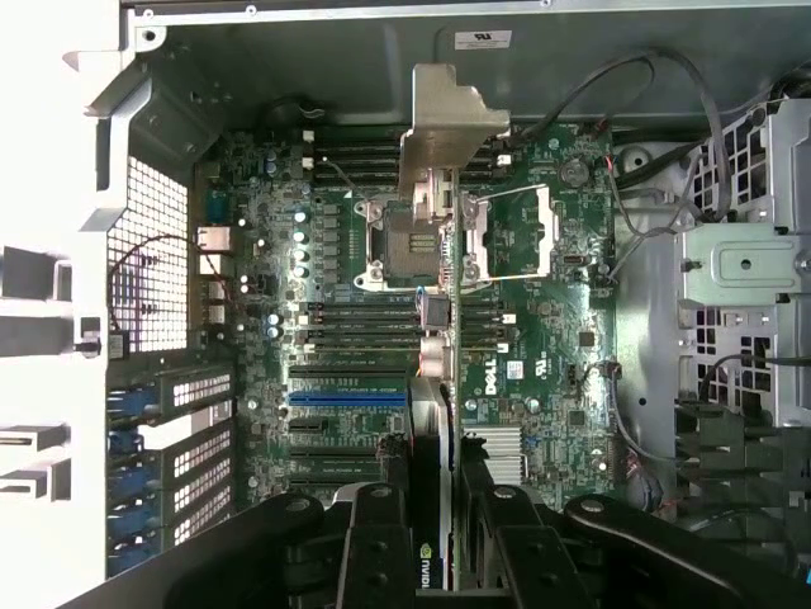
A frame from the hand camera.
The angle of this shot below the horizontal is 85 degrees.
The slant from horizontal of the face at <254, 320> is 6 degrees.
